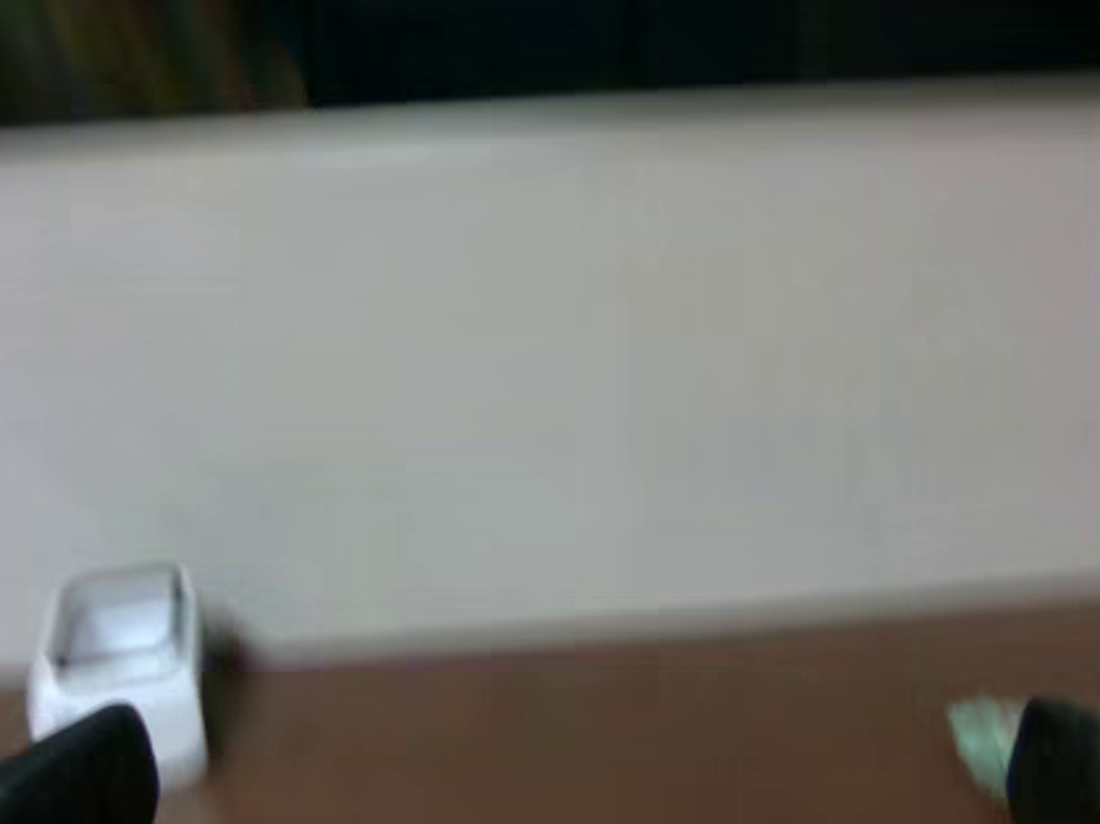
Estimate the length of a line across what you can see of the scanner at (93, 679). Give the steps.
Actual span ~ 9.3 cm
Opposite edges: (30, 683), (200, 673)
Span in the image = sqrt((200 - 30)**2 + (683 - 673)**2) = 170 px
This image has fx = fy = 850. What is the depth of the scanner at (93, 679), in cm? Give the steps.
Distance from the camera = focal length * actual span / span in the image = 850 * 9.3 / 170 = 46.5 cm
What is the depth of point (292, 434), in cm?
59.9
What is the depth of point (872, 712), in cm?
50.9
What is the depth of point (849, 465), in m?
0.635
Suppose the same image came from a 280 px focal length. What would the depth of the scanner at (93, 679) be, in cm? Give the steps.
Distance from the camera = focal length * actual span / span in the image = 280 * 9.3 / 170 = 15.3 cm
